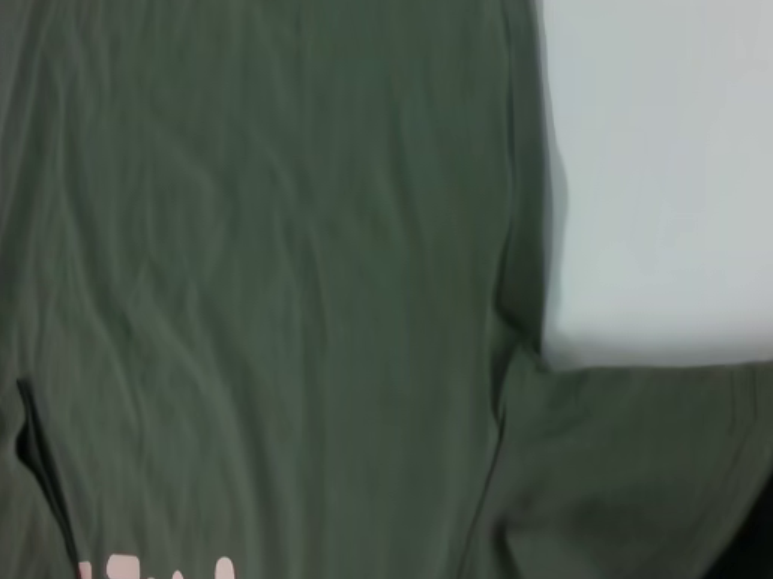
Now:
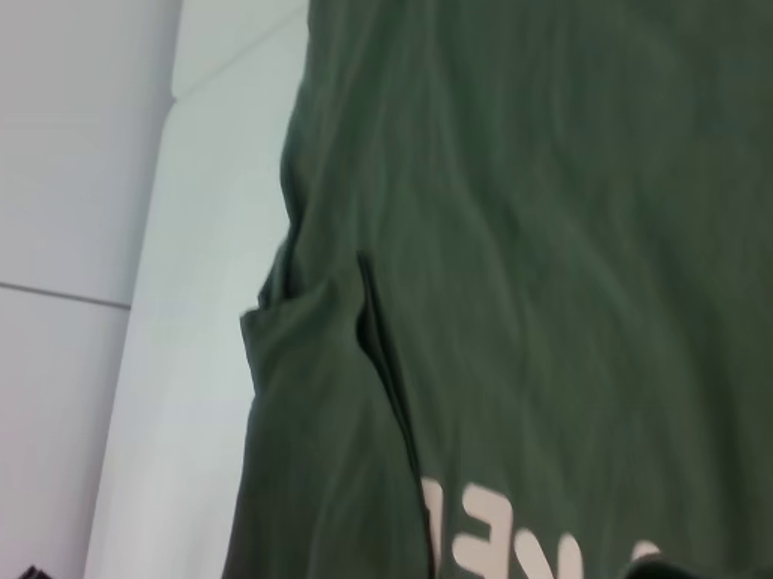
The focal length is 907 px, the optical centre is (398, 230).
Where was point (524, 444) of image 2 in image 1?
[145, 508]
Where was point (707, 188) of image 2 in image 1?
[239, 277]
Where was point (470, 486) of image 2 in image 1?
[111, 557]
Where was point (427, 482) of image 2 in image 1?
[82, 565]
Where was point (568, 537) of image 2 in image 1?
[176, 575]
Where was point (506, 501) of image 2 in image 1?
[136, 558]
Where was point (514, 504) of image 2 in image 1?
[140, 559]
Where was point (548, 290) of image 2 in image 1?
[153, 376]
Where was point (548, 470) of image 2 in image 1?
[161, 523]
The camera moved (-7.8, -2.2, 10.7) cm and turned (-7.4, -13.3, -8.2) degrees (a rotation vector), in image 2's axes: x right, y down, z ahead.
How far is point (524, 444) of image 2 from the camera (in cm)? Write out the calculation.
Match in image 1: (145, 508)
Lens distortion: small
Without the rotation = (145, 508) rotated by (7.4, 13.3, 8.2) degrees = (339, 354)
Disparity in x = 339 - 524 = -185 px
Pixels from centre = 339 - 398 = -59 px
Depth = (focal length * move right - pixels from centre * move ahead) / disparity = (907 * (-7.8) - (-59) * 10.7) / (-185) = (-7074.6 - (-631.3)) / (-185) = -6443.3 / (-185) = 34.8 cm
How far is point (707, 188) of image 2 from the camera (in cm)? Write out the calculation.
Match in image 1: (239, 277)
Lens distortion: small
Without the rotation = (239, 277) rotated by (7.4, 13.3, 8.2) degrees = (454, 152)
Disparity in x = 454 - 707 = -253 px
Pixels from centre = 454 - 398 = 56 px
Depth = (focal length * move right - pixels from centre * move ahead) / disparity = (907 * (-7.8) - 56 * 10.7) / (-253) = (-7074.6 - 599.2) / (-253) = -7673.8 / (-253) = 30.3 cm
